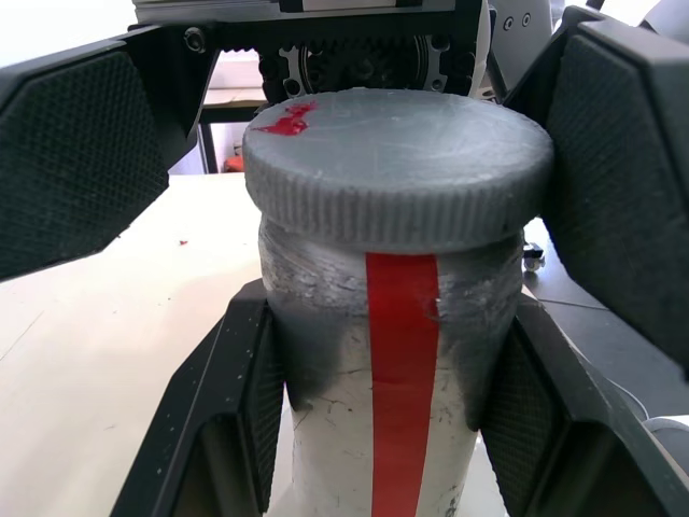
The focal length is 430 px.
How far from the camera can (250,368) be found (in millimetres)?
63

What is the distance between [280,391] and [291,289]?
0.087 ft

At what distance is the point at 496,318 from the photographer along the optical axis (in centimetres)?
6.4

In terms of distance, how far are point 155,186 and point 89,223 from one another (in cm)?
1.6

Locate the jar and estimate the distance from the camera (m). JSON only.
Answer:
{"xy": [405, 355], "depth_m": 0.063}

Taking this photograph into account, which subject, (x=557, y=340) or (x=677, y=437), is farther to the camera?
(x=677, y=437)

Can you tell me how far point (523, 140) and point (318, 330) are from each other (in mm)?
42

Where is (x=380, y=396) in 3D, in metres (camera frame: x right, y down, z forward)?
(0.006, 0.022, 0.067)

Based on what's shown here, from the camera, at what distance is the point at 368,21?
0.09m

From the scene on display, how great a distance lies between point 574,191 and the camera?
6.0cm

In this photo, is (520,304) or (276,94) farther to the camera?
(276,94)

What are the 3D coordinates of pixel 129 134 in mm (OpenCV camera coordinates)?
(-35, -21, 70)

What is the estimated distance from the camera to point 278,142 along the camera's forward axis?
0.204ft

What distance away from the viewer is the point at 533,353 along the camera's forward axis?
65 millimetres

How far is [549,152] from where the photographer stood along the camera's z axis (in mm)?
61

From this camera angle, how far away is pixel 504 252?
0.199ft

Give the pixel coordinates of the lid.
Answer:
(398, 163)

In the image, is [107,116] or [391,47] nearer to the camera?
[107,116]
